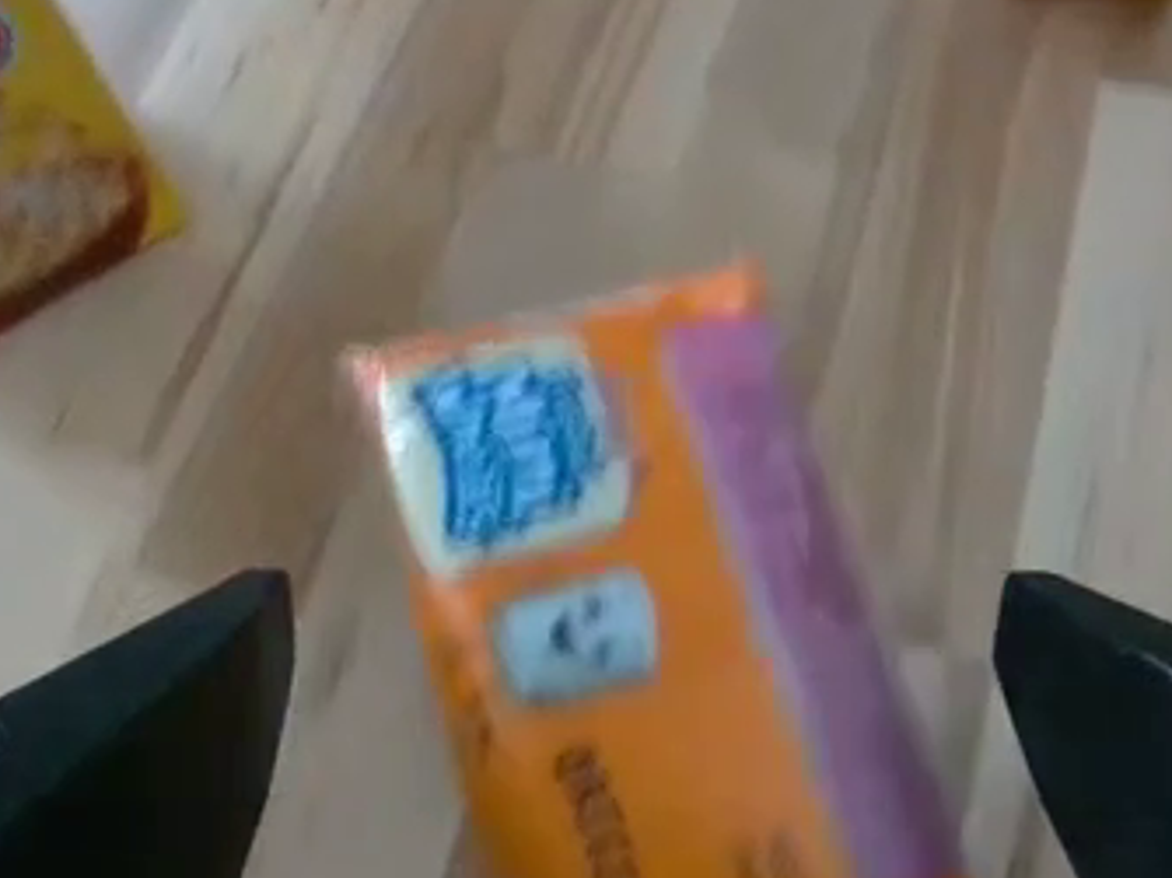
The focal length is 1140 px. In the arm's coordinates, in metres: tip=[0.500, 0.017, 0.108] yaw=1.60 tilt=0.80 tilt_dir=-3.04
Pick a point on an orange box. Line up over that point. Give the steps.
Orange box: pixel (655, 662)
Spot straight below the gripper: (661, 627)
Offset right in the picture ≈ 0.000 m
Offset up in the picture ≈ -0.006 m
Picture right, in the arm's axes = (cos(yaw), sin(yaw)) = (cos(1.60), sin(1.60)) = (-0.029, 1.000)
Picture up, in the arm's axes = (-sin(yaw), cos(yaw)) = (-1.000, -0.029)
Move = offset right × picture right + offset up × picture up = 0.000 × (-0.029, 1.000) + (-0.006) × (-1.000, -0.029) = (0.006, 0.000) m
Target = tip + move = (0.500, 0.017) + (0.006, 0.000) = (0.506, 0.017) m
Length of the move = √(0.006² + 0.000²) = 0.006 m
Already lined up (within 0.02 m)? 0.006 < 0.02, so yes
